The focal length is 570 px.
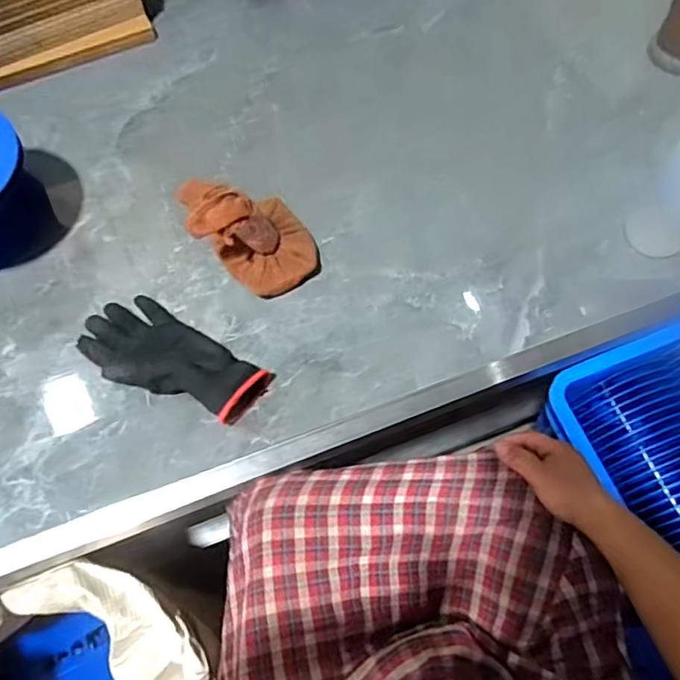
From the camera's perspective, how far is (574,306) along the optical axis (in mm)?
662

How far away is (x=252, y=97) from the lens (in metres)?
0.803

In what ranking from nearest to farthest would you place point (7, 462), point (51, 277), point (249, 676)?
point (249, 676) → point (7, 462) → point (51, 277)

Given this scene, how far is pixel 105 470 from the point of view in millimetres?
559

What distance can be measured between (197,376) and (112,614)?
0.260 meters

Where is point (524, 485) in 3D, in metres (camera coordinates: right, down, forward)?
(0.178, 0.141, 0.532)

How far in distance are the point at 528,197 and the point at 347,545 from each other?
47.5 cm

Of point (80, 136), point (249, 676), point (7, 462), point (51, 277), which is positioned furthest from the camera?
point (80, 136)

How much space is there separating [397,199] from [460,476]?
0.354 metres

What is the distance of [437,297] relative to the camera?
662mm

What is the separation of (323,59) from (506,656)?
748mm

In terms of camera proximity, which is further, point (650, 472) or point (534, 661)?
point (650, 472)

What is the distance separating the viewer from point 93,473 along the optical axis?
55.7 centimetres

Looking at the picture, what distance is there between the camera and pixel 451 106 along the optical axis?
786 millimetres

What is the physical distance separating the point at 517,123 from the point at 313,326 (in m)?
0.397

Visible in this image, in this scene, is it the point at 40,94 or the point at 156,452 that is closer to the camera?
the point at 156,452

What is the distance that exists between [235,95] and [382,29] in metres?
0.233

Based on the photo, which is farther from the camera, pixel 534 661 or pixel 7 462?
pixel 7 462

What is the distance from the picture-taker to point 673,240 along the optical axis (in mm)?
684

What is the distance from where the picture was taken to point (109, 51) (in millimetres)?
845

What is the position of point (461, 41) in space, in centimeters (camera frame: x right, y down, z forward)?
(17.0, -40.6, 84.5)

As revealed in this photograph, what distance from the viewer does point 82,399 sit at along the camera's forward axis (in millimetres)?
594

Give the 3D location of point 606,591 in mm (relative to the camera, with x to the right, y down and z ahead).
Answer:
(247, 234, 501)
